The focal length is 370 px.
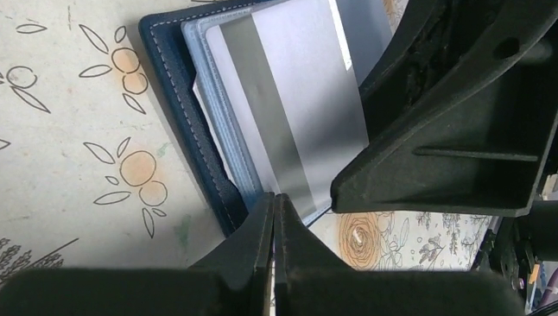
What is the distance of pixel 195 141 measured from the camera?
13.3 centimetres

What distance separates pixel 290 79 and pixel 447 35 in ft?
0.260

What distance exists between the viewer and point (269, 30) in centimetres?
13.9

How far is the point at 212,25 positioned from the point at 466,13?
0.374ft

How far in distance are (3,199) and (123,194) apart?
31 millimetres

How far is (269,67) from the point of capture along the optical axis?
5.53 inches

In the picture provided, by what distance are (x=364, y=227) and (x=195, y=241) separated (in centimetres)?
10.7

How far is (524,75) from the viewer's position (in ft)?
0.453

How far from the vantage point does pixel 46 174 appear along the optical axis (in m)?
0.104

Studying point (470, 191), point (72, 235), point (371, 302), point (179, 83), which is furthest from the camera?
point (470, 191)

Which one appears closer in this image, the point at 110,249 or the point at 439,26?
the point at 110,249

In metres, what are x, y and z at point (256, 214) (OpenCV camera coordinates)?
(-0.007, 0.018, 0.116)

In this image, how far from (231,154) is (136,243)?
4.5 cm

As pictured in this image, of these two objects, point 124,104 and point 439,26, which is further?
point 439,26

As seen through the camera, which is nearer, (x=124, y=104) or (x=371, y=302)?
(x=371, y=302)

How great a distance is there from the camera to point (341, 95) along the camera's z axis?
0.160 meters

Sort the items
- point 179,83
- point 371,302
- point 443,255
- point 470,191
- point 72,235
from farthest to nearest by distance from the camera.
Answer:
point 443,255 > point 470,191 > point 179,83 > point 72,235 > point 371,302

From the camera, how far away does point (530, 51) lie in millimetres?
126

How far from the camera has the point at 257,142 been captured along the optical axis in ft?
0.468

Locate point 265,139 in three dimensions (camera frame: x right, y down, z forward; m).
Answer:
(-0.005, -0.007, 0.144)

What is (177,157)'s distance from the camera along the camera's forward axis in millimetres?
133

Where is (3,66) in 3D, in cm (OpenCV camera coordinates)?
(-7.5, -2.5, 10.0)
